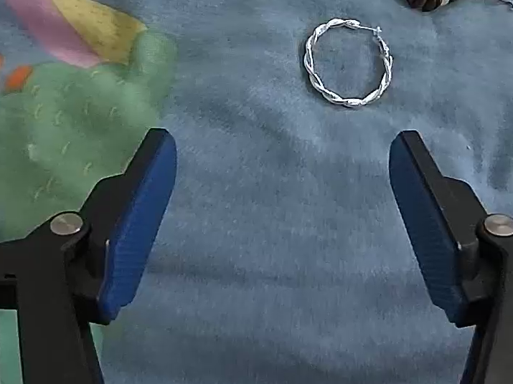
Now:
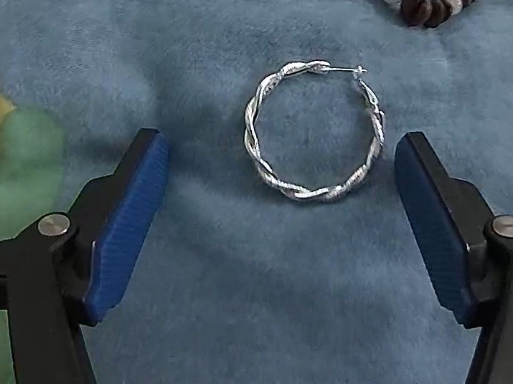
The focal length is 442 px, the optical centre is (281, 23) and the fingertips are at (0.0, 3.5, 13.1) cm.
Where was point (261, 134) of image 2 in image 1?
[314, 59]
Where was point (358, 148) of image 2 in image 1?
[374, 77]
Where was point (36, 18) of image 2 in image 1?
out of view
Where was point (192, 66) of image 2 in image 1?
[271, 14]
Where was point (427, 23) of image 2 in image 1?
[423, 7]
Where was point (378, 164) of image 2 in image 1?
[386, 91]
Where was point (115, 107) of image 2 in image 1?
[218, 35]
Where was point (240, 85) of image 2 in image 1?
[302, 28]
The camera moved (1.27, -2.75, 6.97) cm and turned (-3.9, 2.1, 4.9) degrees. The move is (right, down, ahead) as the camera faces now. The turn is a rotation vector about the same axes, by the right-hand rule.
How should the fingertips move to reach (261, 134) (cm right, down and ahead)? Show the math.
Same point in image 1: (314, 59)
Lens distortion: small
Corrected for the turn = (314, 59) rotated by (3.9, -2.1, -4.9) degrees = (299, 27)
Parallax in y = 27 - 134 = -107 px
Pixels from centre = 27 - 23 = 4 px
Depth = (focal length · move down - pixels from centre · move ahead) / parallax = (442 · (-2.75) - 4 · 6.97) / (-107) = (-1215.5 - 27.88) / (-107) = -1243.38 / (-107) = 11.6 cm
Right of the camera = (x - centre x) · depth / focal length = (261 - 281) · 11.6 / 442 = -0.5 cm
Down from the camera = (y - centre y) · depth / focal length = (134 - 23) · 11.6 / 442 = 2.9 cm
Offset = (right, down, depth) - fingertips = (-0.5, 2.9, 11.6) - (0.0, 3.5, 13.1) = (-0.5, -0.6, -1.5) cm
Is that point where the fingertips would close? yes
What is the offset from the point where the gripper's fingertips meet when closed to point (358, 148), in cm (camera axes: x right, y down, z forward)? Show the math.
Same point in image 1: (374, 77)
Lens distortion: small
Corrected for the turn = (374, 77) rotated by (3.9, -2.1, -4.9) degrees = (360, 39)
Parallax in y = 39 - 148 = -109 px
Pixels from centre = 39 - 23 = 16 px
Depth = (focal length · move down - pixels from centre · move ahead) / parallax = (442 · (-2.75) - 16 · 6.97) / (-109) = (-1215.5 - 111.52) / (-109) = -1327.02 / (-109) = 12.2 cm
Right of the camera ≈ 2.2 cm
Down from the camera ≈ 3.6 cm
Offset = (right, down, depth) - fingertips = (2.2, 3.6, 12.2) - (0.0, 3.5, 13.1) = (2.2, 0.1, -0.9) cm
Is that point where the fingertips would close? maybe
